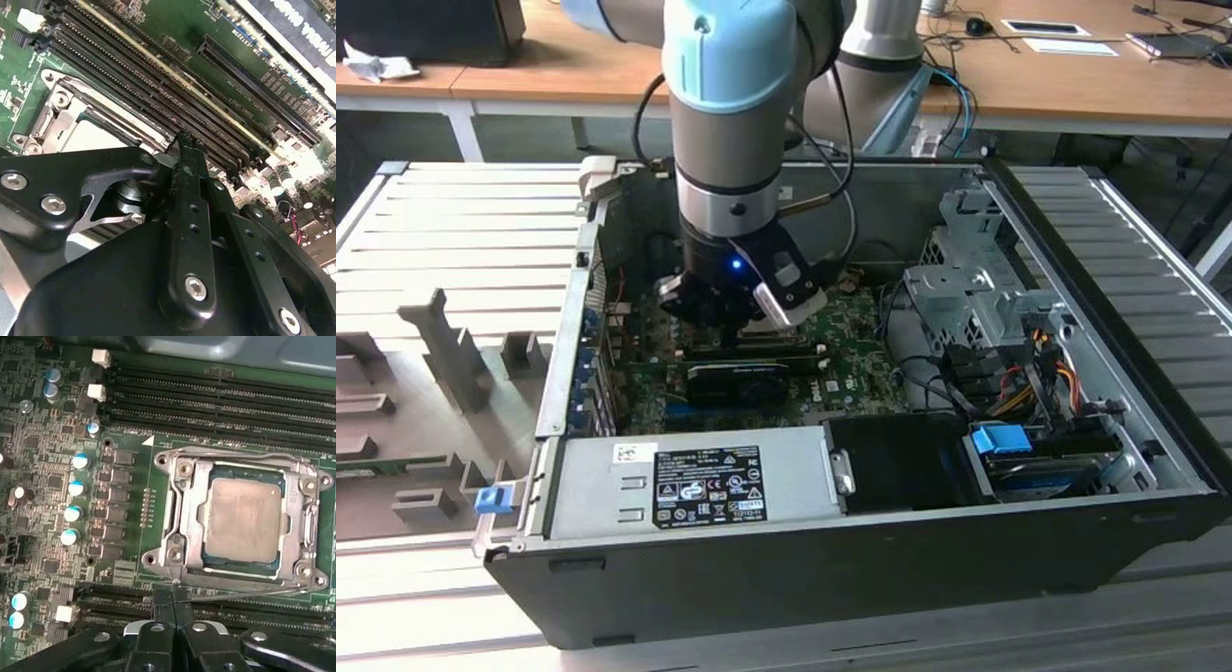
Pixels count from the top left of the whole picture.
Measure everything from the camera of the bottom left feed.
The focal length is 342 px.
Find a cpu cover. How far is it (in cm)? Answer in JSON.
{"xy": [304, 523], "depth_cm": 18.4}
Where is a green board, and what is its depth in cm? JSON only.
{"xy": [134, 419], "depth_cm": 19.4}
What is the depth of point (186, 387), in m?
0.198
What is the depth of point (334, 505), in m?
0.192
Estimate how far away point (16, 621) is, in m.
0.172
